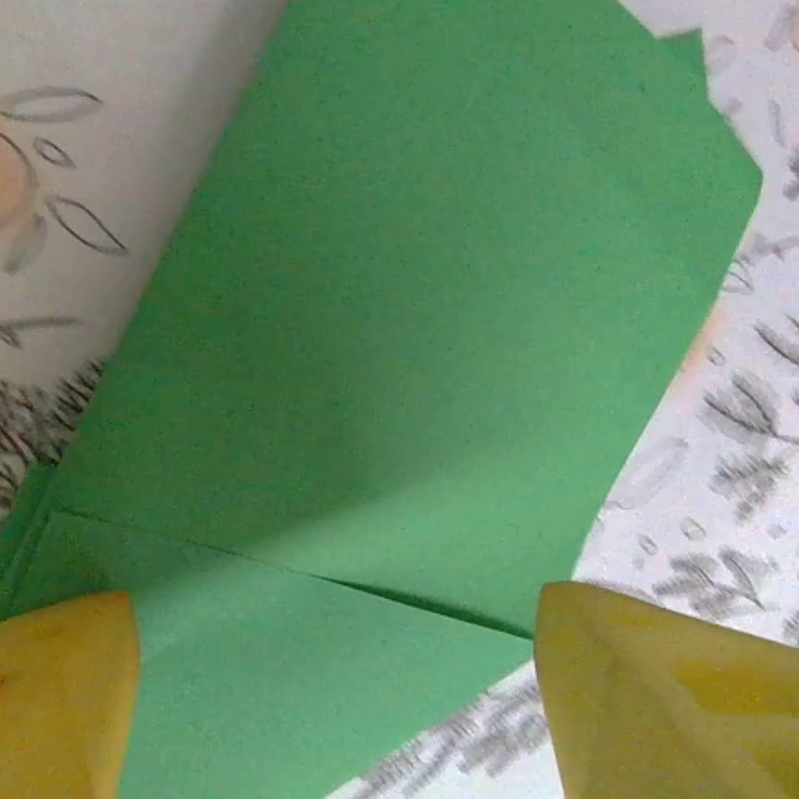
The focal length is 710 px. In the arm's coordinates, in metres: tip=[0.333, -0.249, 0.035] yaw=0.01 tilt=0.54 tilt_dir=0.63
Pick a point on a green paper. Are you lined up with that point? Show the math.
Green paper: pixel (286, 679)
Going straight down, the gripper lands at: (292, 578)
Gap right in the image ≈ -0.001 m
Gap up in the image ≈ -0.017 m
Image right, in the arm's axes = (cos(yaw), sin(yaw)) = (cos(0.01), sin(0.01)) = (1.000, 0.010)
Image up, in the arm's axes = (-sin(yaw), cos(yaw)) = (-0.010, 1.000)
Move = gap right × image right + gap up × image up = -0.001 × (1.000, 0.010) + (-0.017) × (-0.010, 1.000) = (-0.001, -0.017) m
New position = tip + move = (0.333, -0.249) + (-0.001, -0.017) = (0.332, -0.266) m
Length of the move = √((-0.001)² + (-0.017)²) = 0.017 m
Lined up (within 0.02 m)? 0.017 < 0.02, so yes
